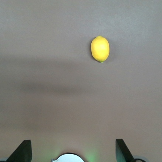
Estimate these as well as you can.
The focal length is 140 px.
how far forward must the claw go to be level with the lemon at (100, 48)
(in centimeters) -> Around 33.8 cm.
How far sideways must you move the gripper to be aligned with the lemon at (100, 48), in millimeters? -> Right: 71 mm.
